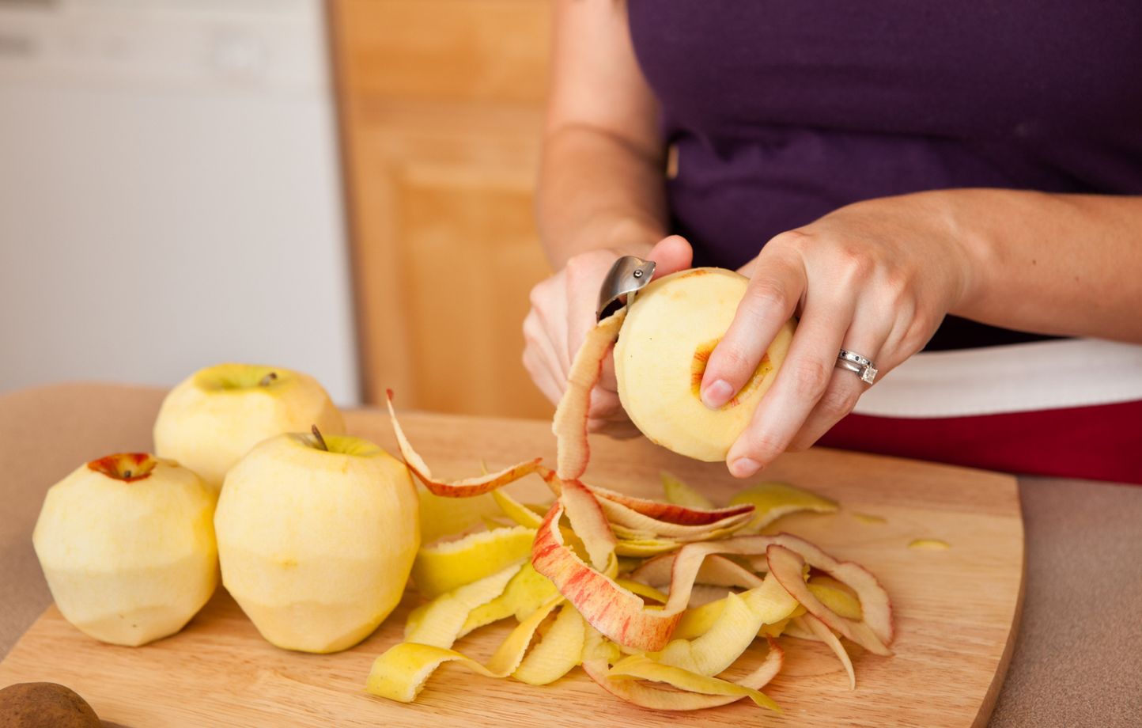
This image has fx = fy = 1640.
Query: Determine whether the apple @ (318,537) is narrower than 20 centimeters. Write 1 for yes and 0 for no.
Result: 1
